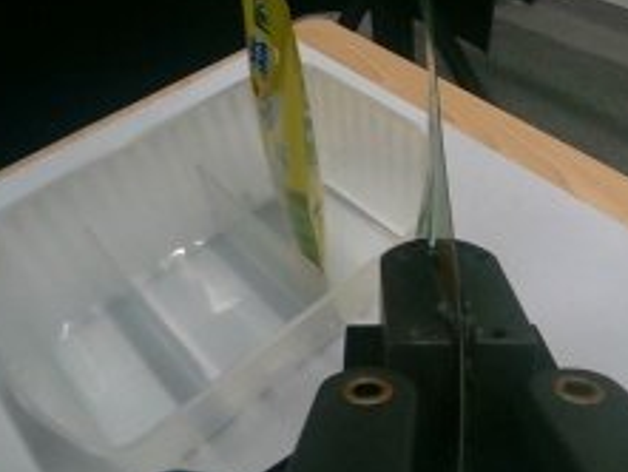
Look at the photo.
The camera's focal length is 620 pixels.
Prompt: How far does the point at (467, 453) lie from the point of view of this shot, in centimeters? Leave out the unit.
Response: 7.9

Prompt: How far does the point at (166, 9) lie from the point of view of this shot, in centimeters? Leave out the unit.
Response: 117.1

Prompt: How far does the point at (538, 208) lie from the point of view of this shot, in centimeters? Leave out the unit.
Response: 40.8

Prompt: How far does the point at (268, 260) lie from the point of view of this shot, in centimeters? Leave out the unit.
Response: 39.0

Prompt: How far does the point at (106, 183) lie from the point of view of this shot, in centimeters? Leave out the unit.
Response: 37.3

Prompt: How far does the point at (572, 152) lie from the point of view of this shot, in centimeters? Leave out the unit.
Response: 47.0

